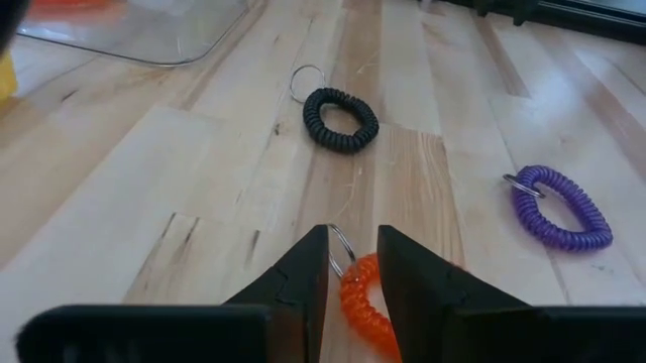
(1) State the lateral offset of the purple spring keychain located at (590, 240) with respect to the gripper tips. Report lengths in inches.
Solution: Just about 4.7 in to the right.
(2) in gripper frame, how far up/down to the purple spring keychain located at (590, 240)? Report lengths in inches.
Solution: Shift 0.9 in down.
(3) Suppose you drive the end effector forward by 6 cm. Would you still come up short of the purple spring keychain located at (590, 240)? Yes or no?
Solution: No
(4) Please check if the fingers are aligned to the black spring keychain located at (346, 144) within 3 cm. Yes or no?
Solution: Yes
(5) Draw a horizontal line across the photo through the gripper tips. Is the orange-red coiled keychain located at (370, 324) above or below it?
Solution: The orange-red coiled keychain located at (370, 324) appears below the gripper tips in the photo.
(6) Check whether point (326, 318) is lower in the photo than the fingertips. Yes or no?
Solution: Yes.
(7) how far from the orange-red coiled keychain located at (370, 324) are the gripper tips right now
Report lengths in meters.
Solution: My estimate: 0.030 m.
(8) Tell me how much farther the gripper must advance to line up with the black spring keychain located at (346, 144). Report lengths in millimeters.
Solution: Close to 80 mm.
